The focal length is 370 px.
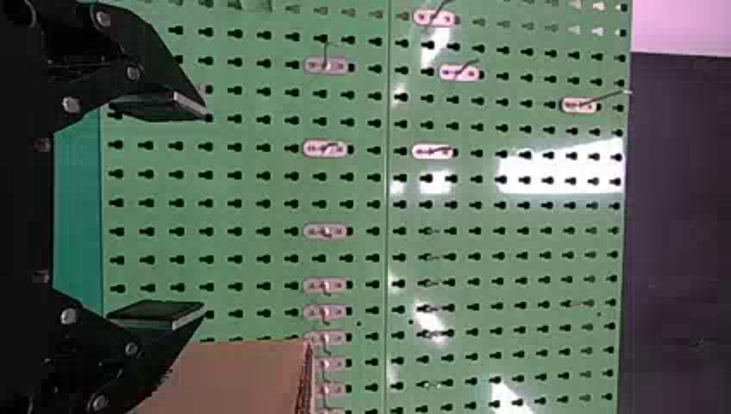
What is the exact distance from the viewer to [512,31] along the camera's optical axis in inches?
29.93

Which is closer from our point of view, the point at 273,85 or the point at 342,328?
the point at 273,85

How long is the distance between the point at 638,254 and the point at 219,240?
5.827 ft

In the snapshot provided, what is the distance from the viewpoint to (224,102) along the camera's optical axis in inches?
27.56

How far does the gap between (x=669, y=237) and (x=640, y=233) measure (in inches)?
5.94

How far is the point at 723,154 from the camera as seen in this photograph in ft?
5.45

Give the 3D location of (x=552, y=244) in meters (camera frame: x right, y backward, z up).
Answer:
(0.405, -0.798, -0.075)

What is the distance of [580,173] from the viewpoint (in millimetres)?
795

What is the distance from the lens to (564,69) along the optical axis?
2.554 ft

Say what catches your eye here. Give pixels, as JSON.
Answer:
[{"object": "box", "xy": [233, 375]}]

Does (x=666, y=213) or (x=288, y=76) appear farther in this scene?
(x=666, y=213)

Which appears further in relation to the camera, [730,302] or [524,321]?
[730,302]

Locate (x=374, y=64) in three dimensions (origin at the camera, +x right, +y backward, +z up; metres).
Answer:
(0.021, -0.730, 0.284)

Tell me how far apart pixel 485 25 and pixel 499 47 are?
0.05 m

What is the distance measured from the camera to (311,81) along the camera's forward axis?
717mm

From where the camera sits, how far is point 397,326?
0.77 metres

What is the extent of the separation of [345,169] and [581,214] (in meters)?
0.52

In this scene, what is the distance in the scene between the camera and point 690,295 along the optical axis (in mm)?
1701
